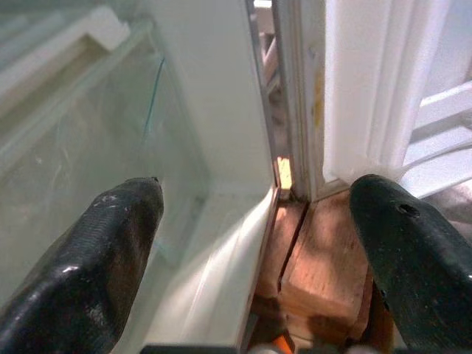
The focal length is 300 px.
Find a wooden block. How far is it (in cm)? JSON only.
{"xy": [290, 213], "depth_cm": 42.8}
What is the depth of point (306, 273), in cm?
37.4
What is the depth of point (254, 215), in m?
0.378
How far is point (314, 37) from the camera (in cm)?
23.3
